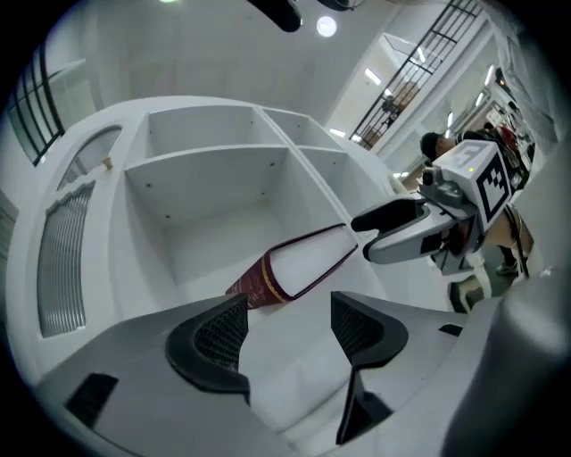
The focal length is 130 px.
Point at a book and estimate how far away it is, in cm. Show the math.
Position in the image: (292, 267)
Edge pixels: (276, 245), (308, 291)
Span in pixels = √((308 − 276)² + (291 − 245)²) = 56 px
Real span ≈ 4.9 cm
Depth = focal length × real span / span in pixels = 130 × 4.9 / 56 = 11.4 cm
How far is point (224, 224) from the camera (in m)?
0.419
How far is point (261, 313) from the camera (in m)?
0.149
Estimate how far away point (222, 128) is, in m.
0.442
